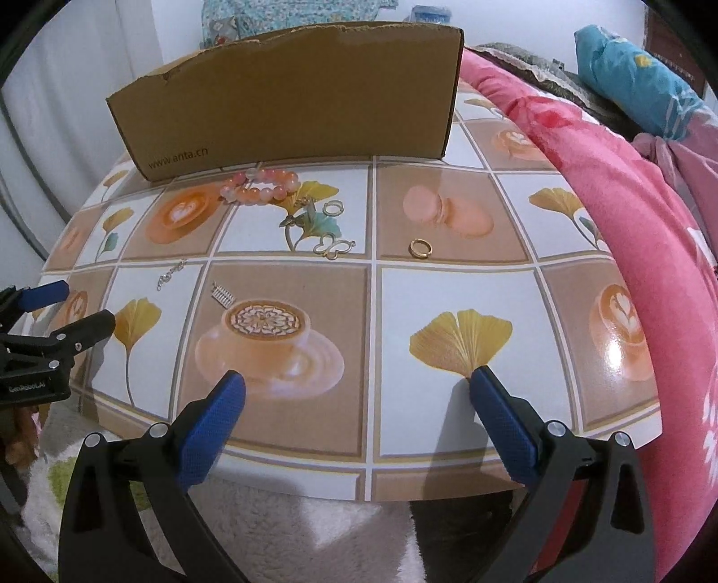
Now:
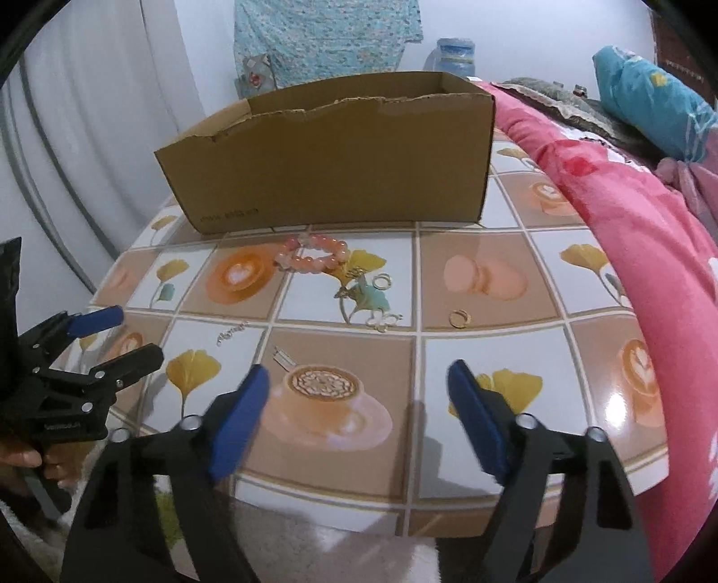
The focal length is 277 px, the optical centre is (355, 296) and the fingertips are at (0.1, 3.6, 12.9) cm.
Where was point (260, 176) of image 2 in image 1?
[210, 111]
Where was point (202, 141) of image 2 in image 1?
[153, 80]
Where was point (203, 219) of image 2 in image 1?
[152, 164]
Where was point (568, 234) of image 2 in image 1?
[539, 178]
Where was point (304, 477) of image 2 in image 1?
[248, 433]
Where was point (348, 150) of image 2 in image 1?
[303, 79]
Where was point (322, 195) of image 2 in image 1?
[274, 127]
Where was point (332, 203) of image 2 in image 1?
[284, 136]
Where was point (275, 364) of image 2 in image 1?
[213, 302]
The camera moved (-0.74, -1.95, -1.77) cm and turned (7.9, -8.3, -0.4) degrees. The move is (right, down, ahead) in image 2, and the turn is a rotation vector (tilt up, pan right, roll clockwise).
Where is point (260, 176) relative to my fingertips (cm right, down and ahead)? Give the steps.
In image 1: (210, 111)
Lens distortion: too large to triangulate
Depth: about 20.8 cm
Right of the camera: about -8.0 cm
Down from the camera: about -10.2 cm
From the fingertips = (right, down, depth) - fingertips = (-8.0, -10.2, 20.8) - (0.1, 3.6, 12.9) = (-8.1, -13.8, 7.9) cm
Would the fingertips close on that exact spot? no
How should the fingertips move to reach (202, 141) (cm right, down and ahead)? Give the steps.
In image 1: (153, 80)
Lens distortion: too large to triangulate
Depth: about 18.0 cm
Right of the camera: about -13.0 cm
Down from the camera: about -13.2 cm
From the fingertips = (right, down, depth) - fingertips = (-13.0, -13.2, 18.0) - (0.1, 3.6, 12.9) = (-13.1, -16.8, 5.1) cm
Would the fingertips close on that exact spot? no
